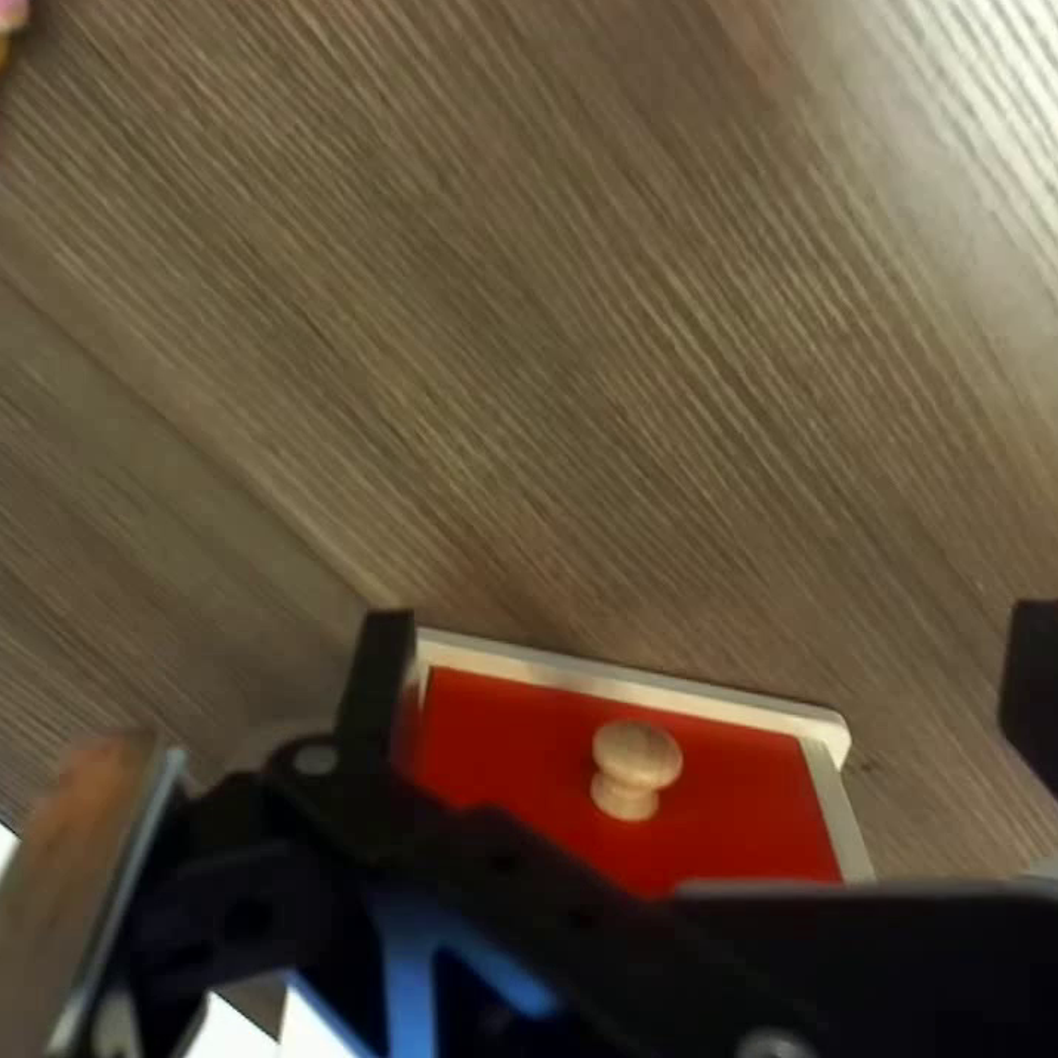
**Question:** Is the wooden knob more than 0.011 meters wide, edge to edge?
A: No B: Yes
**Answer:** B

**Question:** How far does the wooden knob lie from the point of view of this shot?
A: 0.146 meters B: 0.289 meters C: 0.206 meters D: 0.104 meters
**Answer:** B

